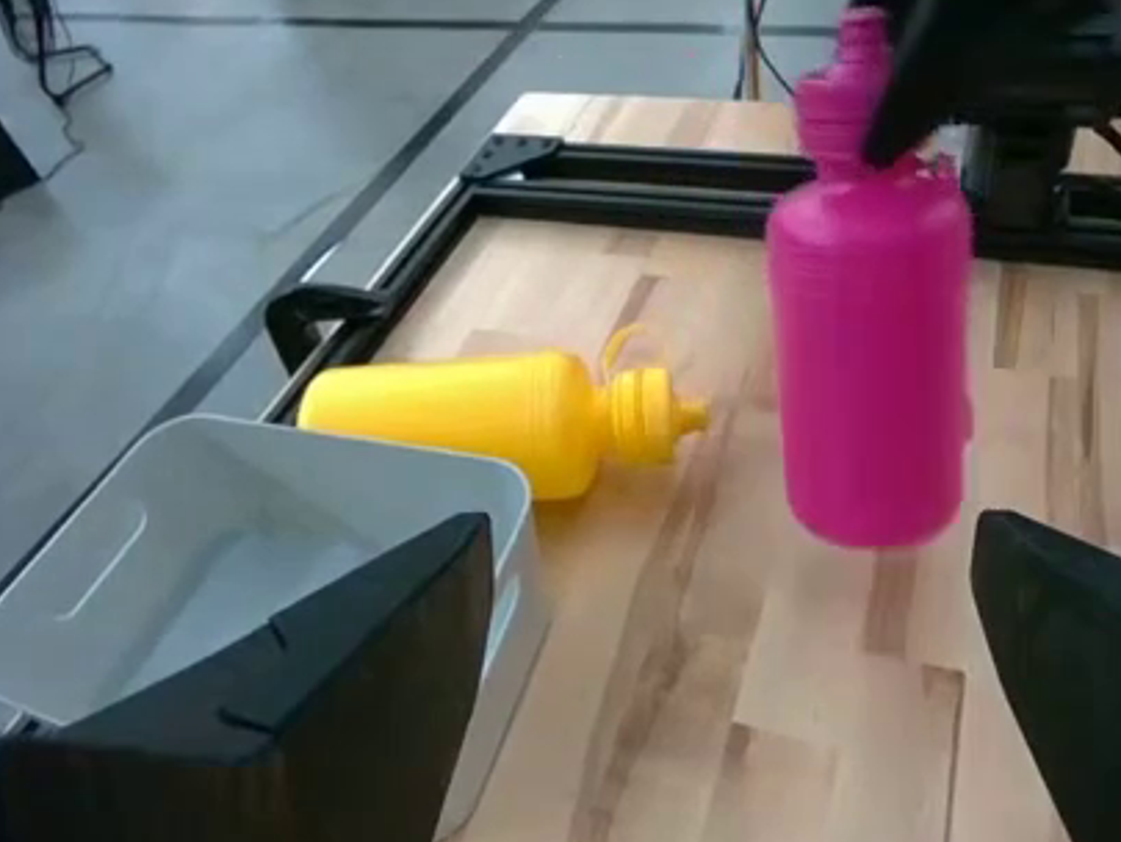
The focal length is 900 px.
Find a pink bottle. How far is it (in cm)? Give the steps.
Location: (867, 228)
Endpoints: (869, 9), (869, 547)
Size in pixels = 547 − 9 = 538 px
Physical size ≈ 19.8 cm
Depth = focal length × physical size ÷ size in pixels = 900 × 19.8 ÷ 538 = 33.1 cm
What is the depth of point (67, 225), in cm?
252.2
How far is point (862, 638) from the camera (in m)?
0.38
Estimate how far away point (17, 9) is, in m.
3.30
